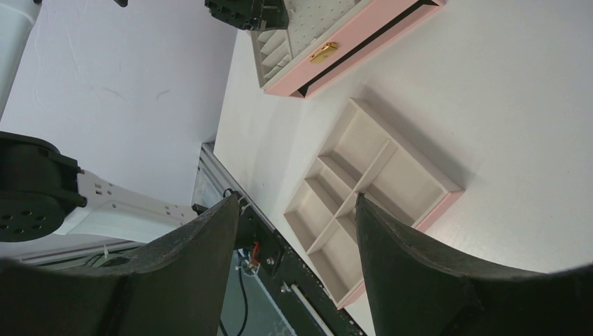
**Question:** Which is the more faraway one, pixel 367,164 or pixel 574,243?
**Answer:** Looking at pixel 367,164 and pixel 574,243, the one further back is pixel 367,164.

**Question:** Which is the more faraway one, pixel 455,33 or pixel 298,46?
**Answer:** Looking at pixel 455,33 and pixel 298,46, the one further back is pixel 298,46.

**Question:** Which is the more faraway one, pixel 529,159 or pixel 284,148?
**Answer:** Looking at pixel 529,159 and pixel 284,148, the one further back is pixel 284,148.

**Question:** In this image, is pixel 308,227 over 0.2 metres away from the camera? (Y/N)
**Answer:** Y

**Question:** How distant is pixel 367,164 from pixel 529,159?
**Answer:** From pixel 529,159 to pixel 367,164 it is 0.167 metres.

